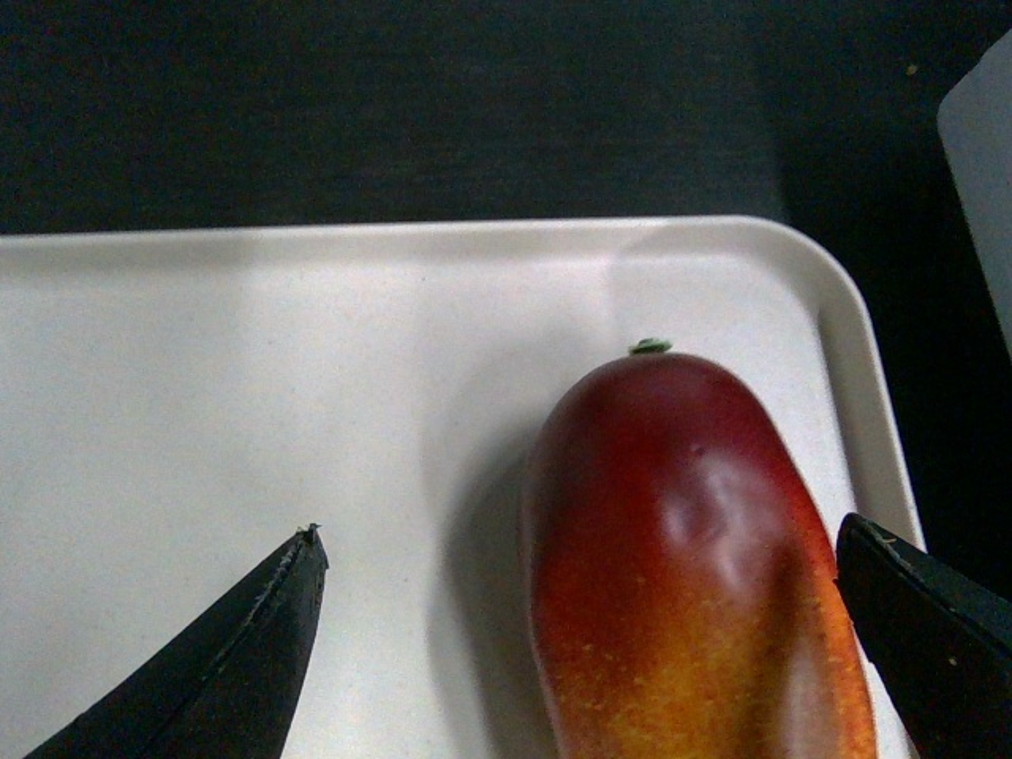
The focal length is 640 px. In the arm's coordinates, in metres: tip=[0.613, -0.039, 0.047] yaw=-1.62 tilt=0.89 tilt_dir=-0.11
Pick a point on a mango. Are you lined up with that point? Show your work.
Mango: at (696, 570)
Where the gripper would land, going straight down: (568, 544)
Gap right in the image: about 0.019 m
Gap up in the image: about -0.005 m
Image right, in the arm's axes = (cos(yaw), sin(yaw)) = (cos(-1.62), sin(-1.62)) = (-0.049, -0.999)
Image up, in the arm's axes = (-sin(yaw), cos(yaw)) = (0.999, -0.049)
Move = gap right * image right + gap up * image up = 0.019 * (-0.049, -0.999) + (-0.005) * (0.999, -0.049) = (-0.006, -0.019) m
Target = tip + move = (0.613, -0.039) + (-0.006, -0.019) = (0.607, -0.058) m
Distance to move = sqrt((-0.006)^2 + (-0.019)^2) = 0.01992 m
Lined up (within 0.02 m)? 0.01992 < 0.02, so yes
